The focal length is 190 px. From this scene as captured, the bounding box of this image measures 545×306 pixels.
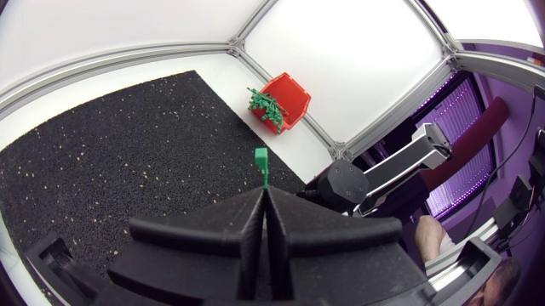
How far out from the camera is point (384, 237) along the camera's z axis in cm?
3.6

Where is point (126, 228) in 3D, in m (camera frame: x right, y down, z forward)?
(-0.192, 0.125, 0.196)

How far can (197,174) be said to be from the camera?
0.337 m

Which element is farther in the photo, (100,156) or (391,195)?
(391,195)

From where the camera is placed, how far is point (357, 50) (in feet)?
2.218

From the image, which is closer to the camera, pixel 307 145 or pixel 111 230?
pixel 111 230

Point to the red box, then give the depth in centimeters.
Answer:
(288, 96), 73.2 centimeters

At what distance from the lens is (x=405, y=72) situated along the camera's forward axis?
24.73 inches

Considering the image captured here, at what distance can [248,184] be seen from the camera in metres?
0.404

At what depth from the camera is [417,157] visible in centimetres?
24.8

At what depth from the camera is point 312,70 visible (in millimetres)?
781

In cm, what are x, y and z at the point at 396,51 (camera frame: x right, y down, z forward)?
(55.1, -36.6, 60.8)

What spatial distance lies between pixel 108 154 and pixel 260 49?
2.501ft

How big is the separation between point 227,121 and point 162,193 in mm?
265

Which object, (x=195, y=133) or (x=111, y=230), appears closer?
(x=111, y=230)

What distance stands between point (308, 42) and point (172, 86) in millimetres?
587

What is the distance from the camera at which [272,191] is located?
0.296 feet

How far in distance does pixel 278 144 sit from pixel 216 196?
313 millimetres
